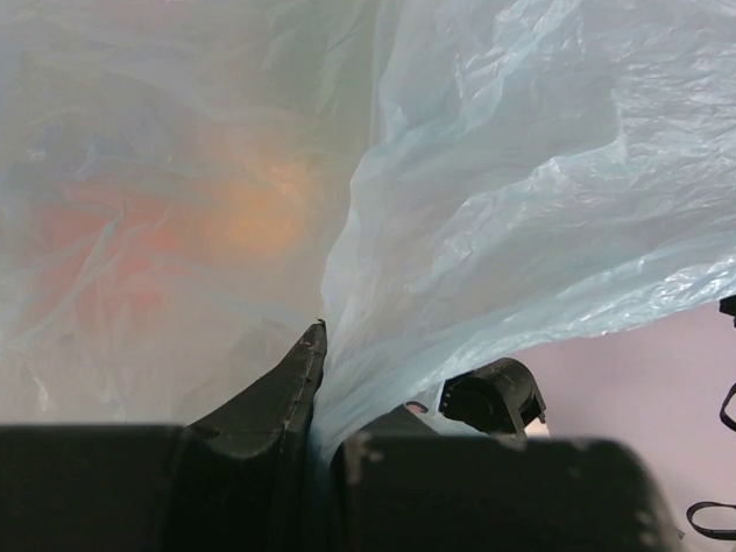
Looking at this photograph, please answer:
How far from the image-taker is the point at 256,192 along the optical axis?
310 mm

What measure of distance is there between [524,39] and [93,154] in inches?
9.00

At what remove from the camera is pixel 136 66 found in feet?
0.870

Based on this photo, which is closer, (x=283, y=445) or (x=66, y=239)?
(x=283, y=445)

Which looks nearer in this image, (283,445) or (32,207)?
(283,445)

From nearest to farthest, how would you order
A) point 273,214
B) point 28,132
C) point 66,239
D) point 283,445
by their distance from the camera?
point 283,445 → point 28,132 → point 66,239 → point 273,214

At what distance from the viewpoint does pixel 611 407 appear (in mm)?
785

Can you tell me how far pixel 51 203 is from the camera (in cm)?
25.8

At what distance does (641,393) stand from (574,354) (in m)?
0.106

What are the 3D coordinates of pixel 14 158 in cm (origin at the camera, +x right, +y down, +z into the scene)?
(-17.4, -5.7, 23.9)

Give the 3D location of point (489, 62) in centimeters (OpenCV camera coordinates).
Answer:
(5.8, -10.3, 24.5)

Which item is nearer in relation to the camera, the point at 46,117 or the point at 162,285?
the point at 46,117

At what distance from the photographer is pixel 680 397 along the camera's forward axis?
722 mm

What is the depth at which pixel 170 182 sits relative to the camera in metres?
0.291

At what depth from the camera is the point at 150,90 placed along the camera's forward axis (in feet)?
0.896

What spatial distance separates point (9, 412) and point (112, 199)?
0.132 m

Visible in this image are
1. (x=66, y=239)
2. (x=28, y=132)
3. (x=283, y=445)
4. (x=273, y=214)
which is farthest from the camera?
(x=273, y=214)

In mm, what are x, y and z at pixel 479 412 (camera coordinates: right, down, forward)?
(117, 145, 538)

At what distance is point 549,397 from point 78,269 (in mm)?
768

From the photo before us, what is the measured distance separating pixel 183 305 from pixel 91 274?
0.054 metres

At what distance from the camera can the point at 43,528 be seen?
0.028m

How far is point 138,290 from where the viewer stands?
0.291 m

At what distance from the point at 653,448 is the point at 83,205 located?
2.656 feet
